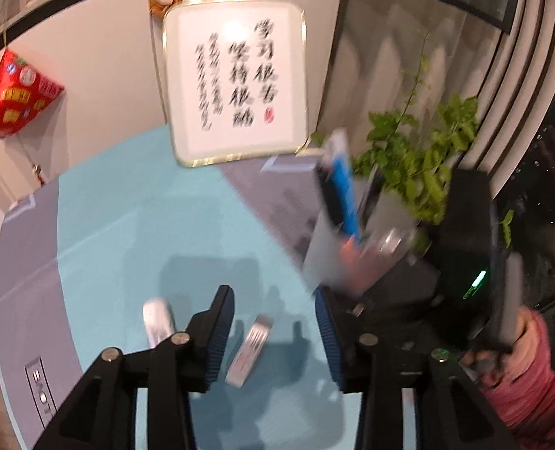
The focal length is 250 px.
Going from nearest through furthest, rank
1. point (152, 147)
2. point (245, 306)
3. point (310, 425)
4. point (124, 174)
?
point (310, 425), point (245, 306), point (124, 174), point (152, 147)

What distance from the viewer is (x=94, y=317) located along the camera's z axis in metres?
0.183

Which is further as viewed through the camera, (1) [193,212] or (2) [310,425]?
(1) [193,212]

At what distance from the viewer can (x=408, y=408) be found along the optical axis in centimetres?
15.3

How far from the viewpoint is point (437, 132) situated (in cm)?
47.2

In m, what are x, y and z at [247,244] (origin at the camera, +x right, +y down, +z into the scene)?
(-0.032, 0.020, 0.252)

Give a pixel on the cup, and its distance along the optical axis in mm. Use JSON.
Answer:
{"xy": [356, 246], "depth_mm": 156}

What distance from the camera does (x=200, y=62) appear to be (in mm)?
253

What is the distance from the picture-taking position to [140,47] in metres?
0.369

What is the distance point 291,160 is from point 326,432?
33.0cm

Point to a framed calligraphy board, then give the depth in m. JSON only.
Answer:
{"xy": [237, 79], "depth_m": 0.278}

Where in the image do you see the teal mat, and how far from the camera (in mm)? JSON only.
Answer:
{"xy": [118, 230], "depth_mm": 245}

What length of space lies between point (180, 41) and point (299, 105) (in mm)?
191

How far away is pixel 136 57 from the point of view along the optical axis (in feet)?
1.250

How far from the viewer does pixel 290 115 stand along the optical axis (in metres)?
0.321

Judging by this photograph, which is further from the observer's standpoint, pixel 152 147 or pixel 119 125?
pixel 119 125

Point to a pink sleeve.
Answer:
(535, 389)

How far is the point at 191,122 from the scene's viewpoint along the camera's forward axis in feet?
0.946

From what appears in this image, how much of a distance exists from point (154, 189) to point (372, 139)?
0.465 meters

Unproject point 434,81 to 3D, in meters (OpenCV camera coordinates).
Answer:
(0.419, -0.387, 0.468)

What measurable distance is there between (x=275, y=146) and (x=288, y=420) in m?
0.329
